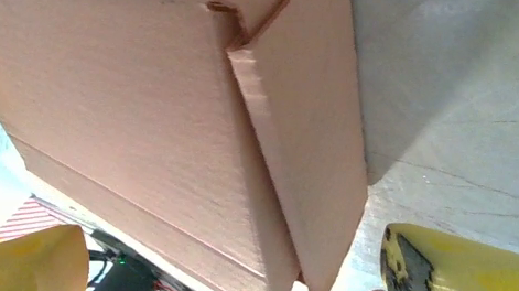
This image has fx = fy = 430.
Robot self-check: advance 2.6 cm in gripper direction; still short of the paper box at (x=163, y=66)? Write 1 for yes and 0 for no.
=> 0
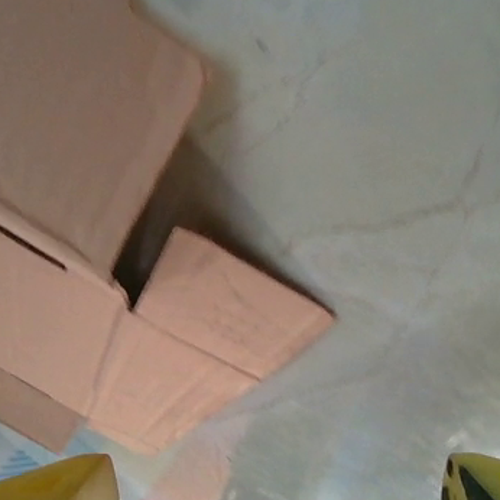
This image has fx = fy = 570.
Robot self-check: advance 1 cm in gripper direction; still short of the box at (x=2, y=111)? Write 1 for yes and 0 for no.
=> 1
